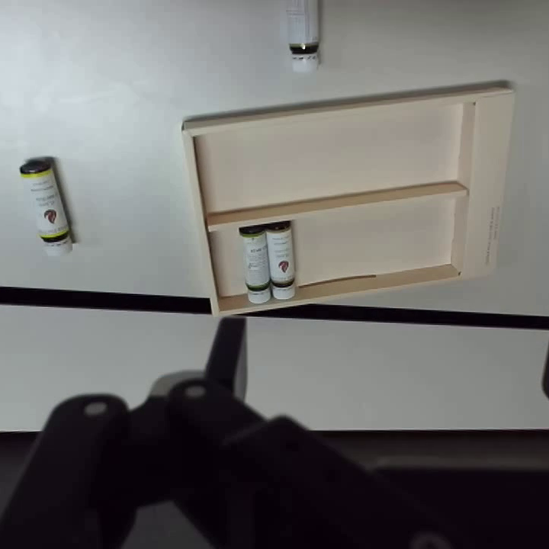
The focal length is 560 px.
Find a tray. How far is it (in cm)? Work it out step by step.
Pixel: (486, 171)
Edge pixels: (194, 217), (506, 178)
Size in the image = sqrt((506 - 194)^2 + (217 - 178)^2) = 314 px
Physical size: about 29.0 cm
Distance from the camera = focal length * physical size / size in the image = 560 * 29.0 / 314 = 51.7 cm
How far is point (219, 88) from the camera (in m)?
0.458
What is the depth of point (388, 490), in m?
0.079
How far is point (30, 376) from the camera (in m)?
0.557
